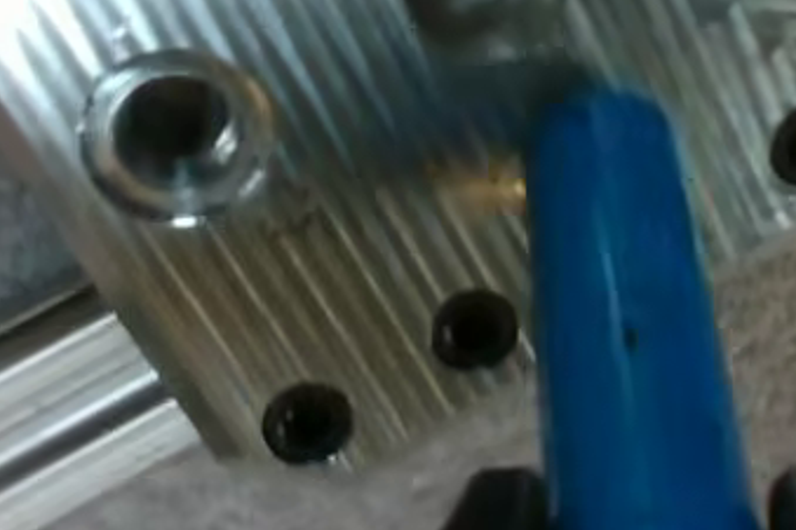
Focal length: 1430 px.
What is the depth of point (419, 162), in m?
0.159
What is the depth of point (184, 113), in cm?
15.1
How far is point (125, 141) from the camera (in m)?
0.150
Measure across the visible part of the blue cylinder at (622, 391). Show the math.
Physical span ≈ 1.5 cm
Opposite edges: (542, 396), (729, 385)
Apparent span = sqrt((729 - 542)^2 + (396 - 385)^2) = 187 px
